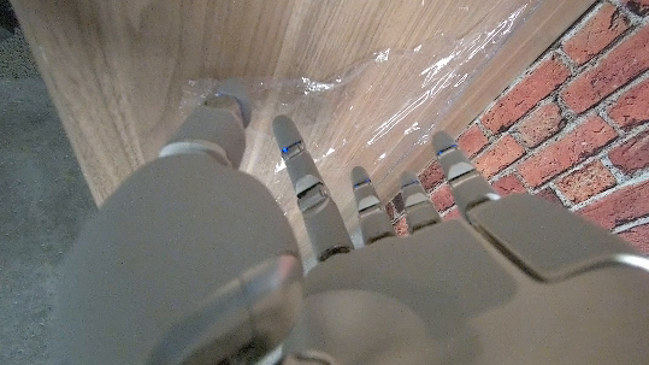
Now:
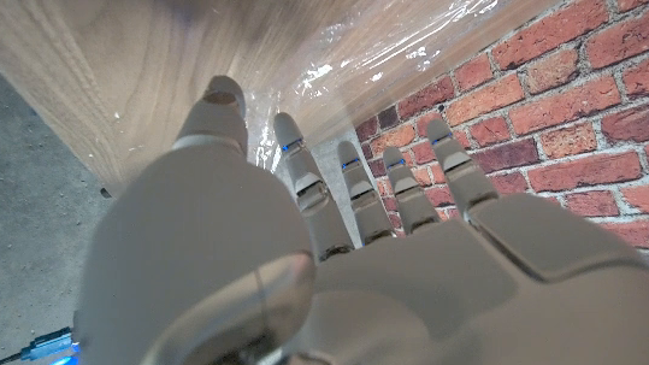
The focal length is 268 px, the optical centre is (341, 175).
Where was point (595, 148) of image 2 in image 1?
[616, 183]
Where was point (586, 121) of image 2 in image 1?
[594, 159]
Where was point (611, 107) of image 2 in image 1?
[611, 142]
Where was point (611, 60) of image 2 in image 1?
[590, 103]
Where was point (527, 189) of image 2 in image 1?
hidden
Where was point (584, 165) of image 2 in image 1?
[613, 202]
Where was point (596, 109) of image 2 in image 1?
[598, 146]
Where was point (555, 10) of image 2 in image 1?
[523, 77]
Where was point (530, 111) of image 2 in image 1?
[536, 163]
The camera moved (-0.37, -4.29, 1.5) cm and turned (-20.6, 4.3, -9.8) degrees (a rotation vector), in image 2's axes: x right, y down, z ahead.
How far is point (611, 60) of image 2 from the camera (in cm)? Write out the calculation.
Same point in image 1: (590, 103)
Lens distortion: small, but non-square pixels can throw off triangulation
Depth by eye ≈ 47.8 cm
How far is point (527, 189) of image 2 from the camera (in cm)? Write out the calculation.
Same point in image 1: hidden, so can't triangulate
Depth by eye ≈ 64.6 cm
